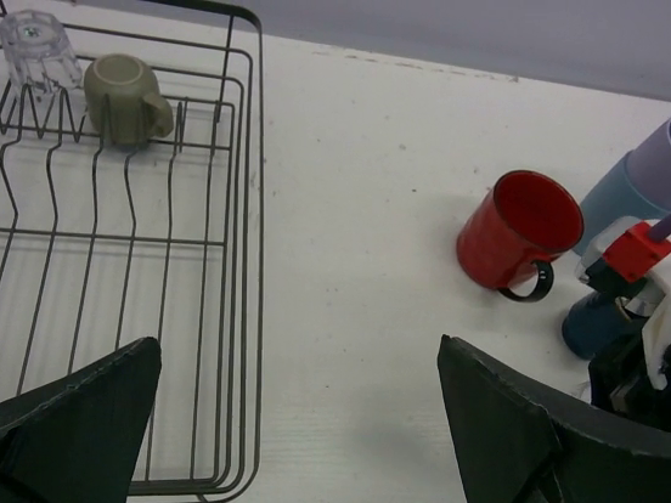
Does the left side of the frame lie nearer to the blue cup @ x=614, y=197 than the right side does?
no

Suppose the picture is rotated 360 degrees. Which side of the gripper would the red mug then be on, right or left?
right

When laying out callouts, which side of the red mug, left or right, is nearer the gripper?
left

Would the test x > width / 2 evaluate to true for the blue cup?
yes

